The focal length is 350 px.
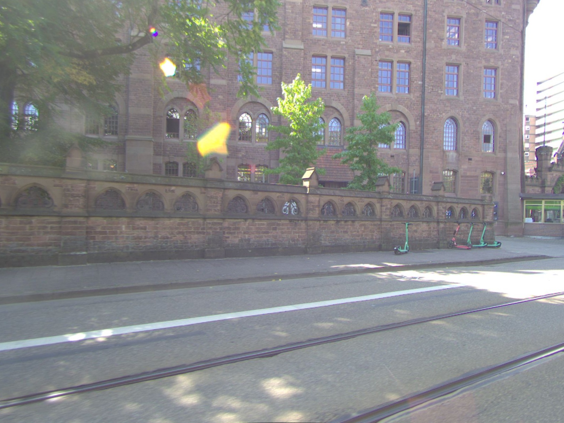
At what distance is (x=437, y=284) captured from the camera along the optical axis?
300 inches

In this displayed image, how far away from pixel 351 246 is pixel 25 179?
9935mm

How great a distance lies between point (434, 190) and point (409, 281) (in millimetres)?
8852

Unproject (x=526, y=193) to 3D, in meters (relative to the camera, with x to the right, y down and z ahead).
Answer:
(18.20, -1.27, 25.60)

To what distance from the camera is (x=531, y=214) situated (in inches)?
1238

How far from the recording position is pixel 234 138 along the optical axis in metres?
24.2

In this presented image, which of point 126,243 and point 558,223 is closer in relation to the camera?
point 126,243

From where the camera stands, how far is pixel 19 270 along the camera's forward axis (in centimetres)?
735

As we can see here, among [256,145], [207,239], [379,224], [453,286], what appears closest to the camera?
[453,286]

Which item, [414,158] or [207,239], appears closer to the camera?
[207,239]

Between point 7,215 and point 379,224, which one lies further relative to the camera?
point 379,224

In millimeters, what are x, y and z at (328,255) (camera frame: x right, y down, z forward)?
(1521, 1380, 11295)

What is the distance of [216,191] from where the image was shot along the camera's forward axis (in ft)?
33.3

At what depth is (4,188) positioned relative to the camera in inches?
309

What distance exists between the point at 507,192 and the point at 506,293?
22.8 meters

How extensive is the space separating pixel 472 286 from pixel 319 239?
550cm

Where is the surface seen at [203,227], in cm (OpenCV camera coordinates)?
(-226, 43, 1005)

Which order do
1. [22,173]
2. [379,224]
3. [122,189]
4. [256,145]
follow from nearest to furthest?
[22,173]
[122,189]
[379,224]
[256,145]

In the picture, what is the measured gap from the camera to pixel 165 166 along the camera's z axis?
27.6m

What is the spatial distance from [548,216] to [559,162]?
838cm

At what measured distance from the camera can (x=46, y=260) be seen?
26.8 feet

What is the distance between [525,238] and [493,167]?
5.46 metres

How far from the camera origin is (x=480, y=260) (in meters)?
12.7
